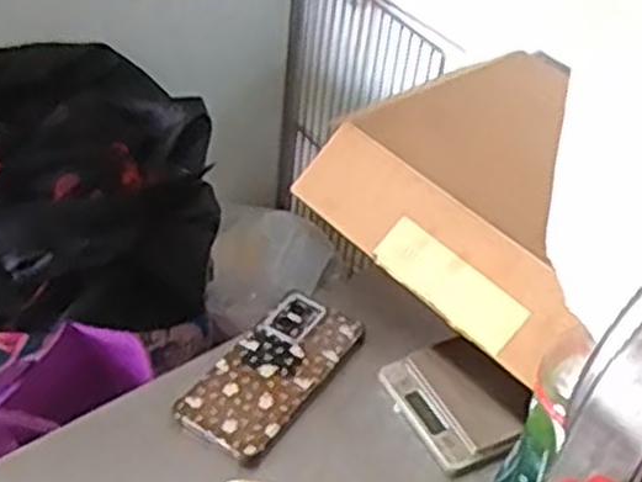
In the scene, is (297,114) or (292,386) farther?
(297,114)

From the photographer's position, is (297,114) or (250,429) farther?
(297,114)

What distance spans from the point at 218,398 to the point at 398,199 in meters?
0.235

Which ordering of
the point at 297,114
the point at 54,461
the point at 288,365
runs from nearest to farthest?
the point at 54,461
the point at 288,365
the point at 297,114

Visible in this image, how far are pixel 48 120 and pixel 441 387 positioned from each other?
53.8 cm

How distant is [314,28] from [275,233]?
1.173 feet

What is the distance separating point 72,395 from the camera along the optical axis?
0.898 meters

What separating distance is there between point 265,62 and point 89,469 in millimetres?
782

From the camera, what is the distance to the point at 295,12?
4.234 feet

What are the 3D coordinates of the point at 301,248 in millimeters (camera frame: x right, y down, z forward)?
(-25, 9, 1114)

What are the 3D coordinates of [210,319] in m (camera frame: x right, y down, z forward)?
(-0.141, 0.099, 1.130)

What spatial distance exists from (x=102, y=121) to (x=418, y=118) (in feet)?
1.209

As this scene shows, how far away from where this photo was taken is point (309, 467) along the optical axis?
2.202 ft

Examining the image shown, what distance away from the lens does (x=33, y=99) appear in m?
1.039

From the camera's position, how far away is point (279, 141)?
1.400m

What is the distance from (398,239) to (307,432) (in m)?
0.189

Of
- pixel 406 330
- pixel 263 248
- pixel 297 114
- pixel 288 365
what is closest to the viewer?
pixel 288 365

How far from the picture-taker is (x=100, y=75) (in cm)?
108.7

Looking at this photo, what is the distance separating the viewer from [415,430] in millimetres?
698

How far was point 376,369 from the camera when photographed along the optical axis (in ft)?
2.435

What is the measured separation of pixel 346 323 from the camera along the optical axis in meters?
0.767

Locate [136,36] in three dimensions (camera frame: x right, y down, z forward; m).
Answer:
(-0.234, -0.259, 1.123)
